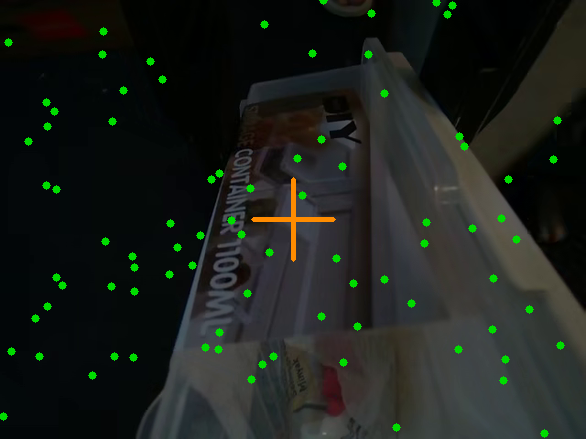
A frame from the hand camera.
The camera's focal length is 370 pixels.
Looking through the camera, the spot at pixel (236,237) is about 8 cm away.
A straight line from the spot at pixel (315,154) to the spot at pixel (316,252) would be 3 cm long.
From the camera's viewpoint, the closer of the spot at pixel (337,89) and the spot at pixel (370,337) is the spot at pixel (370,337).
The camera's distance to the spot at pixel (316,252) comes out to 8 cm.
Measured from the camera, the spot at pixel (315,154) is 10 cm away.
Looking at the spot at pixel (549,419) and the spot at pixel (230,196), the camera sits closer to the spot at pixel (549,419).
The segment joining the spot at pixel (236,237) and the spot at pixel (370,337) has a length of 3 cm.
